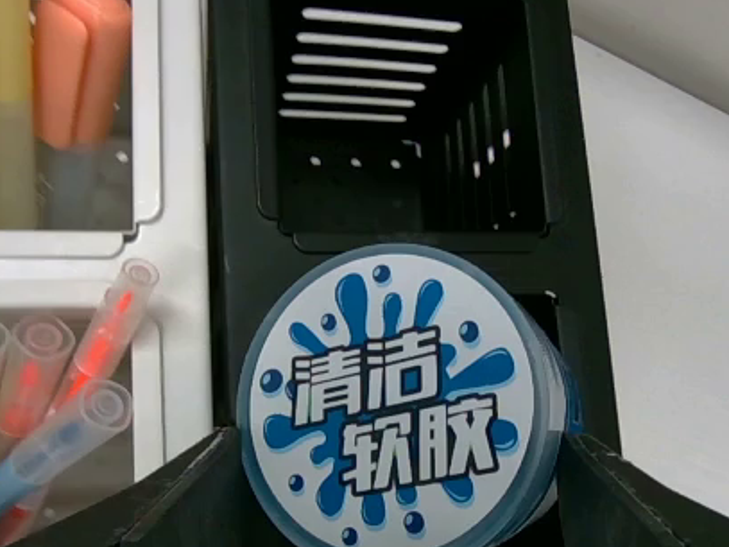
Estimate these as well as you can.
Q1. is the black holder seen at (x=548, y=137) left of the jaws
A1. nope

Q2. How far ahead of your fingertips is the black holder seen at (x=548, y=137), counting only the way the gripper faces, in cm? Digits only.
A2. 9.8

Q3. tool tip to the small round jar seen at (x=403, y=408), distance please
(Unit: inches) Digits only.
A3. 0.5

